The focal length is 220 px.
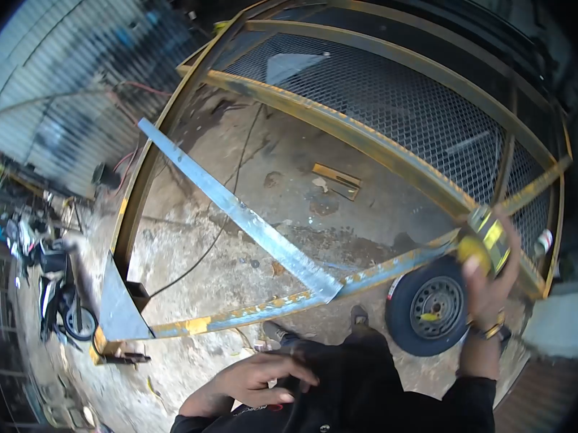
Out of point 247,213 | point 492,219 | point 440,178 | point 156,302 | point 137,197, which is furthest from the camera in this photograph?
point 156,302

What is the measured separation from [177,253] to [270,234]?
1496 mm

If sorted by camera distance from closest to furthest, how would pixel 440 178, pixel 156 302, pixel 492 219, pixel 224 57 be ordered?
pixel 492 219 < pixel 440 178 < pixel 224 57 < pixel 156 302

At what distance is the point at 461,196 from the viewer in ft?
1.446

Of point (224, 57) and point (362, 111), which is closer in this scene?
point (362, 111)

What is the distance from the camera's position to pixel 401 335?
1005 millimetres

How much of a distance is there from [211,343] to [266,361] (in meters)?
1.401

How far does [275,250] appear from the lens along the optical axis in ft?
1.135

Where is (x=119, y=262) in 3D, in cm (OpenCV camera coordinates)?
(-53.6, 14.2, 54.1)

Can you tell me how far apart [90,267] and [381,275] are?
2875mm

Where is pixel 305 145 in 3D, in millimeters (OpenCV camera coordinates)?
(119, -510, 1537)

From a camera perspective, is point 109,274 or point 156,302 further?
point 156,302

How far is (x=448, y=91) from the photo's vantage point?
636 mm

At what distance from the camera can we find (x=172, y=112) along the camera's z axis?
0.721 m

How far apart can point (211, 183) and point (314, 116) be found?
404 mm

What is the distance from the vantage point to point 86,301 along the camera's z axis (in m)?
1.493

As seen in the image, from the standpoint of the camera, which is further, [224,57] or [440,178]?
[224,57]

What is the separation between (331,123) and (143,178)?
650 millimetres

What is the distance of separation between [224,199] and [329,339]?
117.2cm

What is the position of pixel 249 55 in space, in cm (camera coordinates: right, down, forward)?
(-20.1, -84.9, 92.8)

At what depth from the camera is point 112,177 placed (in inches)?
70.39

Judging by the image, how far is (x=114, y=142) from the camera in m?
1.716

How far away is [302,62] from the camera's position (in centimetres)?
83.2
